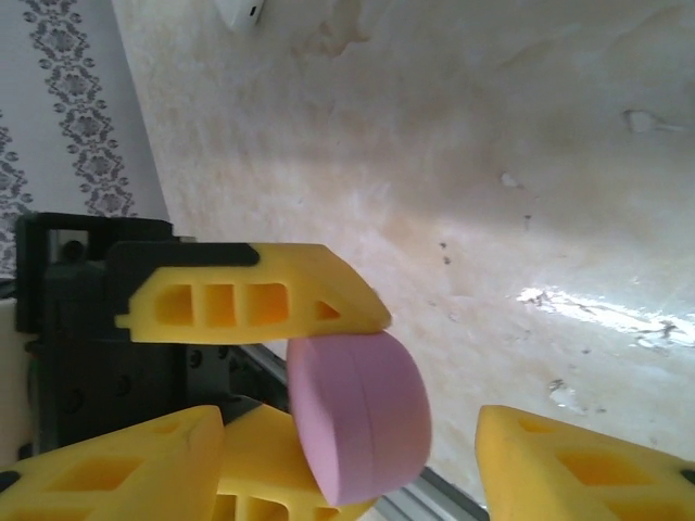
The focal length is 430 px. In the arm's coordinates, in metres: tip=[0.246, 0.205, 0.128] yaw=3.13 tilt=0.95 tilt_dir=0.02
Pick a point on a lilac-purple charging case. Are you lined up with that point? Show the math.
Lilac-purple charging case: pixel (358, 417)
Going straight down, the gripper lands at: (350, 426)
Error right in the picture ≈ 0.002 m
Error up in the picture ≈ 0.005 m
Picture right, in the arm's axes = (cos(yaw), sin(yaw)) = (cos(3.13), sin(3.13)) = (-1.000, 0.012)
Picture up, in the arm's axes = (-sin(yaw), cos(yaw)) = (-0.012, -1.000)
Move = error right × picture right + error up × picture up = 0.002 × (-1.000, 0.012) + 0.005 × (-0.012, -1.000) = (-0.002, -0.005) m
New position = tip + move = (0.246, 0.205) + (-0.002, -0.005) = (0.244, 0.200) m
Distance to move = √((-0.002)² + (-0.005)²) = 0.005 m
Lined up (within 0.02 m)? 0.005 < 0.02, so yes
